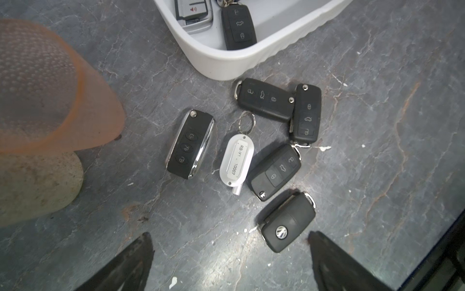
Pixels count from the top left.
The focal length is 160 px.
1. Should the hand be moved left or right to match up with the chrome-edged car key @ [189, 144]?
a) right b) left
b
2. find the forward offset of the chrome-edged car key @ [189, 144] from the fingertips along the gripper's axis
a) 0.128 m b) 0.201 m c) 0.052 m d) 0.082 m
d
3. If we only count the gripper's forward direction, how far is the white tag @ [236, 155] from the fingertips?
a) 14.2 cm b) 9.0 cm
b
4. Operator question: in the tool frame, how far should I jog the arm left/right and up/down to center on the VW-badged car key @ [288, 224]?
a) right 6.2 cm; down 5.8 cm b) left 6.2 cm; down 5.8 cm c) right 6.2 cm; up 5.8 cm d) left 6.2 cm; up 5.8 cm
a
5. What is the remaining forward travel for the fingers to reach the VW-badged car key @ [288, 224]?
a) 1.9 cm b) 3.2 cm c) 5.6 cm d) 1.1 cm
c
